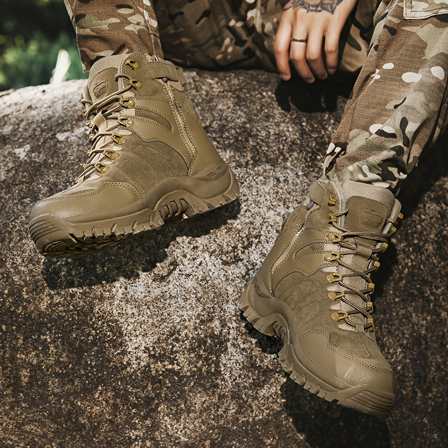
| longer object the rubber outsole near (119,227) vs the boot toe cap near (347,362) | the rubber outsole |
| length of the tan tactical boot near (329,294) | 28.8 centimetres |
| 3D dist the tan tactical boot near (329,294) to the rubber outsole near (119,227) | 28.4 centimetres |
